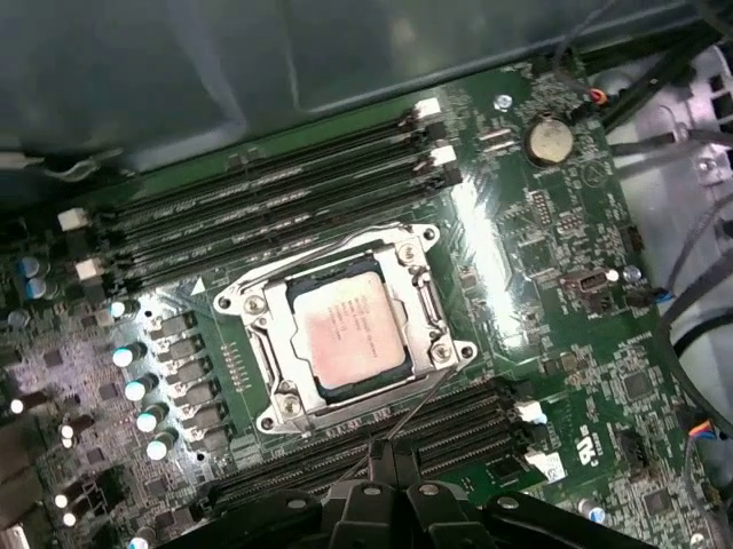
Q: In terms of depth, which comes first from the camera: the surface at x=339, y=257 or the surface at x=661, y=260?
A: The surface at x=339, y=257.
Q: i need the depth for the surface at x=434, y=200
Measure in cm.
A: About 20.7 cm.
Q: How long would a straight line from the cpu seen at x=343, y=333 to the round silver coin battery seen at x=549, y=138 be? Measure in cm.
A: About 12.8 cm.
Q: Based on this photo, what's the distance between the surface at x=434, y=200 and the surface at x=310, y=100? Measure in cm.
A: About 6.9 cm.
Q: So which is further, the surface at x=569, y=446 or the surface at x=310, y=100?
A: The surface at x=569, y=446.
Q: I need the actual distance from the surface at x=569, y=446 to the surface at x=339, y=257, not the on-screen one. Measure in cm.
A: About 14.2 cm.
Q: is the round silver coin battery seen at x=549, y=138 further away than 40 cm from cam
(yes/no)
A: No.
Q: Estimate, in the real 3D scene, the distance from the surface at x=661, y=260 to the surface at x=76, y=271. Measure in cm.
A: About 28.0 cm.
